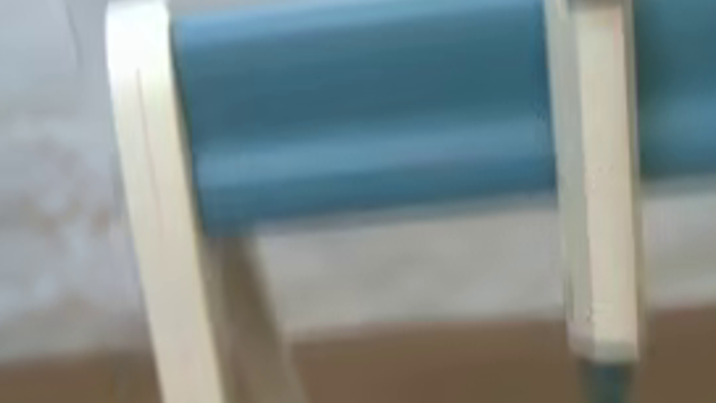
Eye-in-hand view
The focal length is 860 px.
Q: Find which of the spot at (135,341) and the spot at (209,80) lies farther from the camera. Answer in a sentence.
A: The farther one is the spot at (135,341).
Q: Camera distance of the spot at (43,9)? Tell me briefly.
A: 57.6 cm.
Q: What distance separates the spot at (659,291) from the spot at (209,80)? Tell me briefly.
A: About 41.5 cm apart.
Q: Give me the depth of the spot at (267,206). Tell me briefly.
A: Depth: 29.4 cm.
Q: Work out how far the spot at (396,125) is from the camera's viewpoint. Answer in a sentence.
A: The camera is 28.6 cm from the spot at (396,125).
